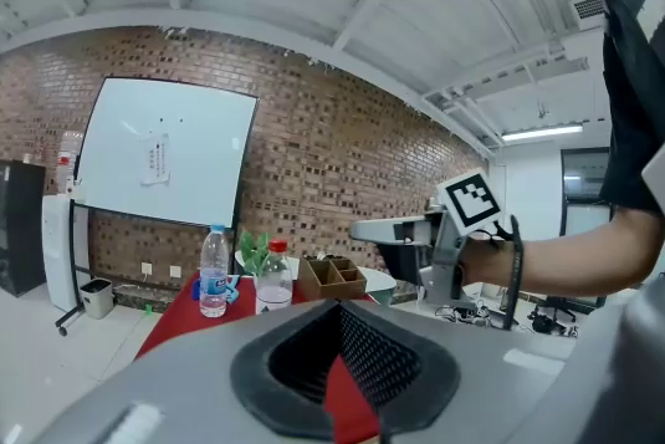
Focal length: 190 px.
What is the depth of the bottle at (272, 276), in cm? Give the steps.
Physical size ≈ 5.8 cm
Edge pixels: (257, 276), (291, 276)
Size in the image = 291 - 257 = 34 px
Distance from the camera = focal length * physical size / size in the image = 190 * 5.8 / 34 = 32.4 cm
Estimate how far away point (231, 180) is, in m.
1.09
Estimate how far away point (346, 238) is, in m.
1.80
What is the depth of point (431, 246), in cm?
20.4
